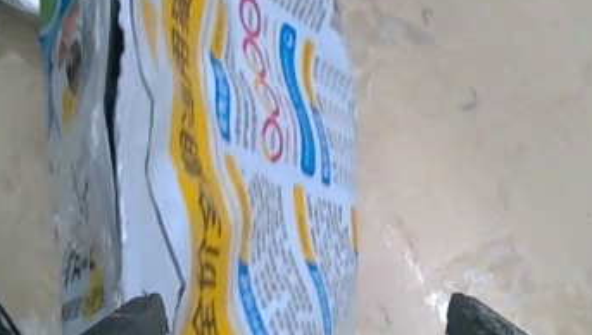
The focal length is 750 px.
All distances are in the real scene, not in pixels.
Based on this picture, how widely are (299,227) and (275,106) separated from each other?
51mm

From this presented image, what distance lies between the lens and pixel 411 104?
531mm

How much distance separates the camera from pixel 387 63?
1.750 feet

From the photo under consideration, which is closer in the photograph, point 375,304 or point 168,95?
point 168,95

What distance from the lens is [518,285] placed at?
0.516 m

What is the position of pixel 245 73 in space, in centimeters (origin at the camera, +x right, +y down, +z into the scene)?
(-1.9, -3.6, 29.3)

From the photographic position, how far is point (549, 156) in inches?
21.50

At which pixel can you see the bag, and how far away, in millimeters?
[247,142], 283 millimeters

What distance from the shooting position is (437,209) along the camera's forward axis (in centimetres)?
51.6

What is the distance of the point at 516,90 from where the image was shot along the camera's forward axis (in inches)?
21.76

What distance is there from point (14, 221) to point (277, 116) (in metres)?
0.219

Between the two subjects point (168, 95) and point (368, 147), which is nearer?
point (168, 95)

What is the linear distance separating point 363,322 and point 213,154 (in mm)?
269

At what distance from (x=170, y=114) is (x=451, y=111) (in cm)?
35.6

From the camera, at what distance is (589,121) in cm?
56.1

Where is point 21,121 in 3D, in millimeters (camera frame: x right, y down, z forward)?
(-169, -28, 467)

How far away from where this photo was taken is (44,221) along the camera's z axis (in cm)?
45.6
